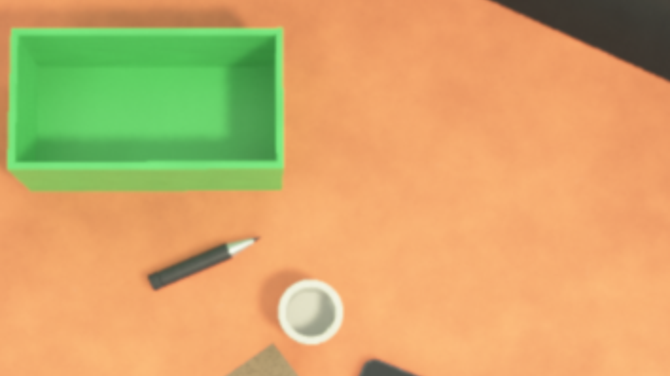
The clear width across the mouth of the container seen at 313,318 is 3.6 cm.
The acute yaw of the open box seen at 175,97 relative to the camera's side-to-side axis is 1 degree.
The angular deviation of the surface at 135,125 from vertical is 90 degrees.
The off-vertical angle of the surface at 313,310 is 90 degrees.
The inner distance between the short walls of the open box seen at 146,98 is 17.9 cm.
